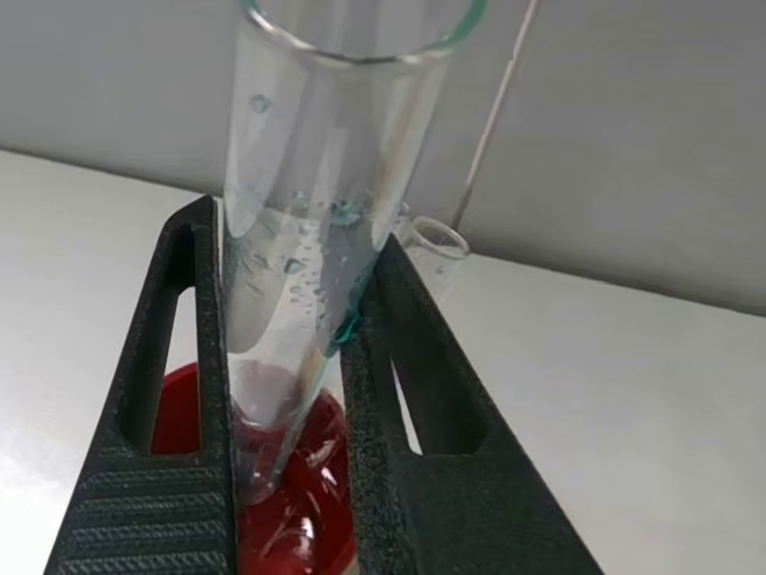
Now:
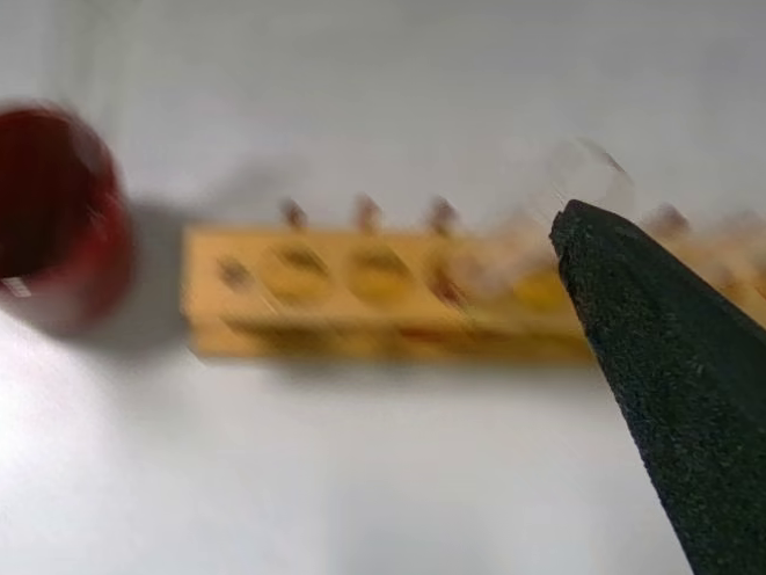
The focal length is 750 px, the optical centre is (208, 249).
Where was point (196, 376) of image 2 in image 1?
out of view
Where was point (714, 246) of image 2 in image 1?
out of view
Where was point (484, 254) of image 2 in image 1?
out of view
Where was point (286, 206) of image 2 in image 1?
hidden
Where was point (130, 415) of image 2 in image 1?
out of view
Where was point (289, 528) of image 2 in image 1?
out of view
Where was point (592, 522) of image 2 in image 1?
out of view
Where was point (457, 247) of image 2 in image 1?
out of view
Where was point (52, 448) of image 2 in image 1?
out of view
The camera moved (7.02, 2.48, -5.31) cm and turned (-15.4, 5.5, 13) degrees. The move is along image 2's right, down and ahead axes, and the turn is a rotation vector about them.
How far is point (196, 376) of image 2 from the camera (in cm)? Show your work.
Same point in image 1: out of view, so can't triangulate
Depth by eye ≈ 36.2 cm
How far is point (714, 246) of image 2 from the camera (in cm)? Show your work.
Same point in image 1: out of view, so can't triangulate
Depth by eye ≈ 28.2 cm
